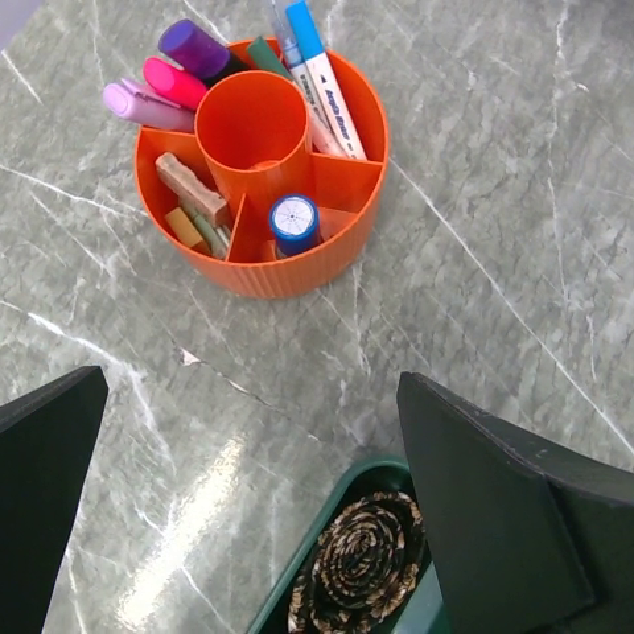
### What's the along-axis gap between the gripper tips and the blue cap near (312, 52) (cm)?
23.2

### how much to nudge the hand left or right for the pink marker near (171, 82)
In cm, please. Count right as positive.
-5.1

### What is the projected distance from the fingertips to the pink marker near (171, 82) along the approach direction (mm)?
199

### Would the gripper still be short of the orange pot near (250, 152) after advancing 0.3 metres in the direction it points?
No.

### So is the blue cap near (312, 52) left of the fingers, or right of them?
right

